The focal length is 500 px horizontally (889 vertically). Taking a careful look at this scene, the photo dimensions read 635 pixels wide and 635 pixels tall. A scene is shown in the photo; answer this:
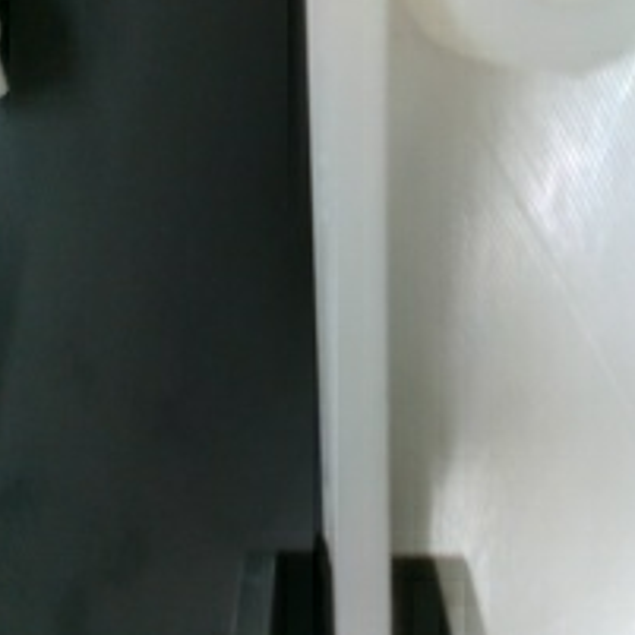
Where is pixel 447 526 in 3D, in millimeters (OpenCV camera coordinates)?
(37, 34, 144)

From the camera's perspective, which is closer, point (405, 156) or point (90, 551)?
point (405, 156)

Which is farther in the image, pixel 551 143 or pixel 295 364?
pixel 295 364

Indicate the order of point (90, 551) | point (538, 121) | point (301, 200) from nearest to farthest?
point (538, 121) < point (301, 200) < point (90, 551)

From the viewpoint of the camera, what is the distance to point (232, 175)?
0.490 ft

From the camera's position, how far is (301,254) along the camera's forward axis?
0.505ft

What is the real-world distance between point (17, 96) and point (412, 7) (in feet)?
0.371

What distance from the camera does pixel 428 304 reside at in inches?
5.29

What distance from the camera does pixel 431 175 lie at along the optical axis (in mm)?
129

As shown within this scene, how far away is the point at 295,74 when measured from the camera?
0.138 m

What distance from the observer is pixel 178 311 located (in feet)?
0.519

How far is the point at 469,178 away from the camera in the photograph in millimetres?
129

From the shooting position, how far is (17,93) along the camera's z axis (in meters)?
0.145

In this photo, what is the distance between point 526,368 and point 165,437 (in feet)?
0.370

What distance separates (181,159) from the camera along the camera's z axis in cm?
14.9

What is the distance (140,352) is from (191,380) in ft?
0.055

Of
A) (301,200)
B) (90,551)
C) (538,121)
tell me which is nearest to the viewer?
(538,121)

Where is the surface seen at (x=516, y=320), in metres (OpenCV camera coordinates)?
(0.053, 0.000, 0.134)

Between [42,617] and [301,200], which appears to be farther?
[42,617]

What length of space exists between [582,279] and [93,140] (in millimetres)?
139

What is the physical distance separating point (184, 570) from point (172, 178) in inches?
3.11

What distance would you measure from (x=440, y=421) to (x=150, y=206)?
93 mm

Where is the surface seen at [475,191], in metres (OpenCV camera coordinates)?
(0.041, -0.018, 0.129)
